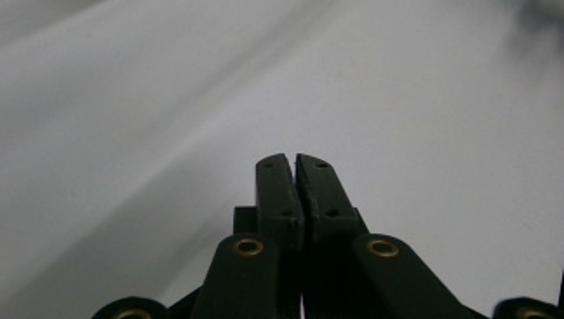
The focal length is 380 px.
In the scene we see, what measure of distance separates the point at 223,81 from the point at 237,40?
0.027 m

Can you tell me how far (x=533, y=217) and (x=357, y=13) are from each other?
0.167m

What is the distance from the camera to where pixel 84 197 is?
5.08 inches

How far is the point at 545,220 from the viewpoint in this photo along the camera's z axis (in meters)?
0.244

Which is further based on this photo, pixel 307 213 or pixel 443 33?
pixel 443 33

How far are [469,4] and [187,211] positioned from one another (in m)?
0.294

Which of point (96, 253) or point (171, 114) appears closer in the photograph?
point (96, 253)

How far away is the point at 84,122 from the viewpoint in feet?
0.455

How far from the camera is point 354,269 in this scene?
0.073 metres

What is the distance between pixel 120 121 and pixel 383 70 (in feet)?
0.517

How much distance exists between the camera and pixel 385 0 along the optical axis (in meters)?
0.264

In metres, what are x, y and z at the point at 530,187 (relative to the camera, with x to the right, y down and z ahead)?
(0.159, 0.018, 0.252)

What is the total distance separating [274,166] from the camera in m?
0.107

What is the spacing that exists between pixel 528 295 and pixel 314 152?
142 mm

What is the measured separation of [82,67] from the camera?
5.79 inches

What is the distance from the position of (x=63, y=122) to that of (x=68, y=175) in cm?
2.1

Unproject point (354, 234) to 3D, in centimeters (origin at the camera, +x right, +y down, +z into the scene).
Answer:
(1.5, 1.6, 8.1)

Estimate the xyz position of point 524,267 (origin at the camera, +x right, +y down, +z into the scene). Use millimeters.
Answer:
(135, 60, 218)

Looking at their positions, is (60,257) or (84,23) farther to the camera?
(84,23)

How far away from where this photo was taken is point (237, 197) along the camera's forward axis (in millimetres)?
157

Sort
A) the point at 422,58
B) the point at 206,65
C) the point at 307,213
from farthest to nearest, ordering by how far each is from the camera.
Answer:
the point at 422,58 > the point at 206,65 > the point at 307,213

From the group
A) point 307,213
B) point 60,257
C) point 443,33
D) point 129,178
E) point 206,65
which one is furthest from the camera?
point 443,33

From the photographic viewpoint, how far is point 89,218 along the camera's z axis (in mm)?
127
